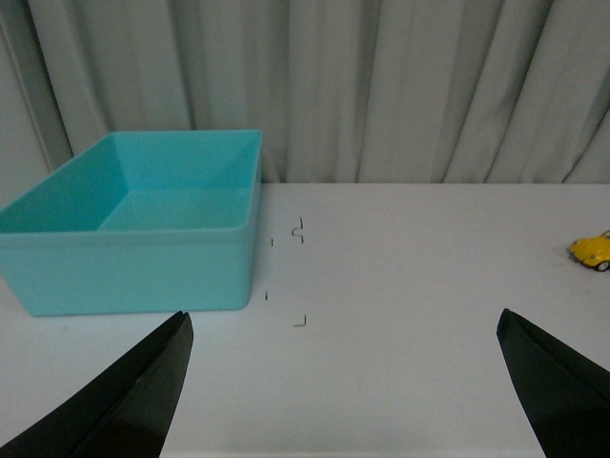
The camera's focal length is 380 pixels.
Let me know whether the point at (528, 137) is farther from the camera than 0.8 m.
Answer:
no
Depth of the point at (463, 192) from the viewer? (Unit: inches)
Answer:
27.3
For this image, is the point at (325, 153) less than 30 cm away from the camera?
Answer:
no
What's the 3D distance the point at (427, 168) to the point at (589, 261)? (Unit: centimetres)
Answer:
26.1
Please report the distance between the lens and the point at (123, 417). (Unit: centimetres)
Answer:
7.0
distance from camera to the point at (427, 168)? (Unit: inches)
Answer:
24.7
